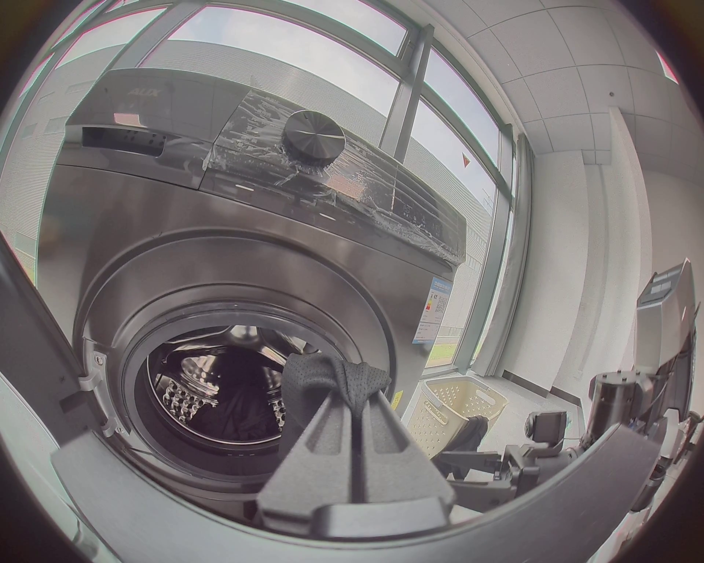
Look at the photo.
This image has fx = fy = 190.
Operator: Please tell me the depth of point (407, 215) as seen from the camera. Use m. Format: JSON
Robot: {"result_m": 0.22}
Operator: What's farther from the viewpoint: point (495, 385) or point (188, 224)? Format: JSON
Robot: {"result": "point (495, 385)"}
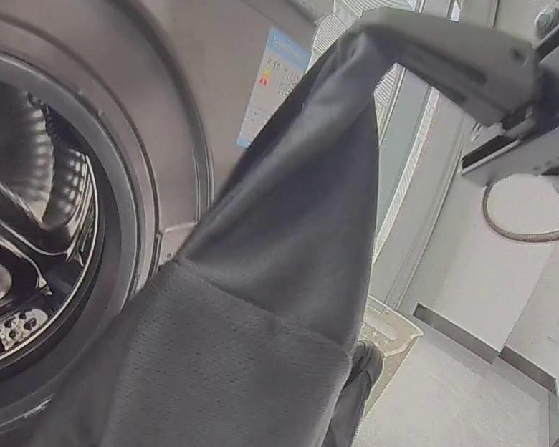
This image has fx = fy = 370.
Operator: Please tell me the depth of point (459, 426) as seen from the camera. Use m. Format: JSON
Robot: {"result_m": 1.24}
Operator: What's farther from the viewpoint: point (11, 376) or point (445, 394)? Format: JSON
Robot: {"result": "point (445, 394)"}
